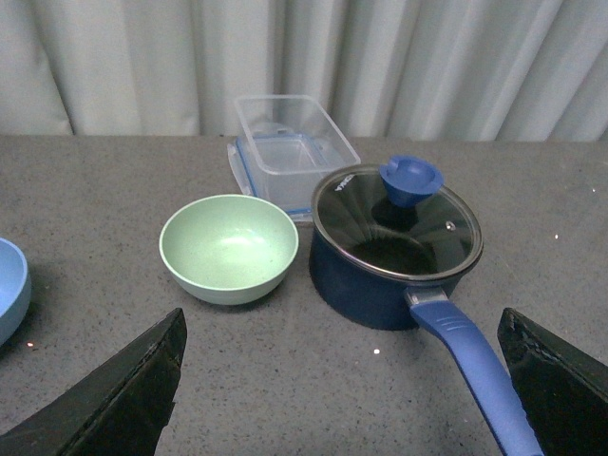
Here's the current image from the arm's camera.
TCP to the dark blue saucepan seen at 381,282 along tool axis	7.3 inches.
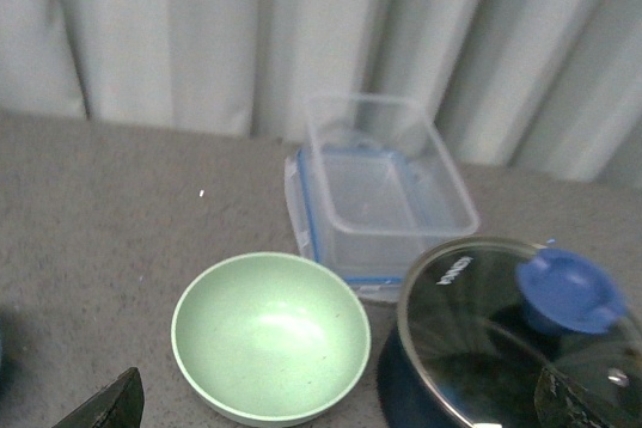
TCP to the green bowl seen at 271,336 along tool axis	8.7 inches.
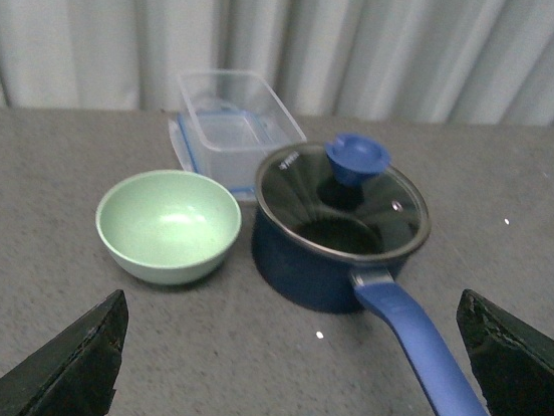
TCP to the green bowl seen at 168,224 along tool axis	11.4 inches.
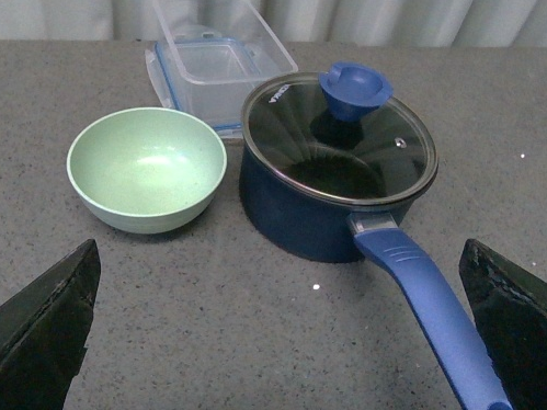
TCP to the green bowl seen at 146,168 along tool axis	11.2 inches.
